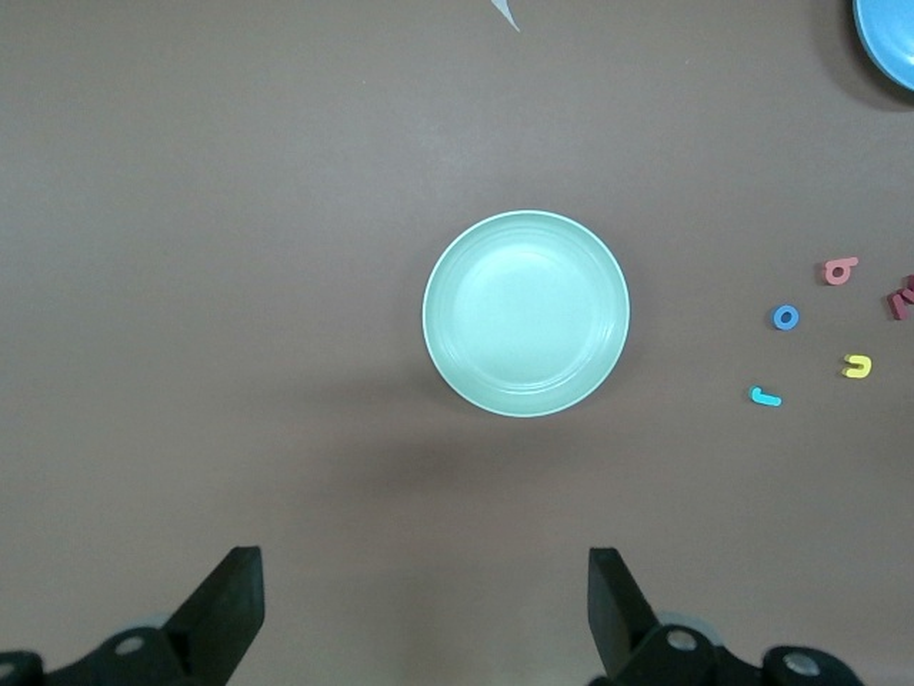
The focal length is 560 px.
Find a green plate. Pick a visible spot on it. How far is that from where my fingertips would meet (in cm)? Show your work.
Where the fingertips would meet: pixel (426, 558), depth ≈ 16.4 cm
Green plate: pixel (526, 313), depth ≈ 54.8 cm
Ahead = object depth − fingertip depth = 54.8 − 16.4 = 38.4 cm
Right of the fingertips ≈ 7.4 cm
Down from the fingertips ≈ -9.7 cm
Distance = √(ahead² + right² + down²) = √(38.4² + 7.4² + (-9.7)²) = 40.3 cm
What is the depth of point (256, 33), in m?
0.503
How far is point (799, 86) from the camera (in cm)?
51.8
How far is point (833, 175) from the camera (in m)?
0.534
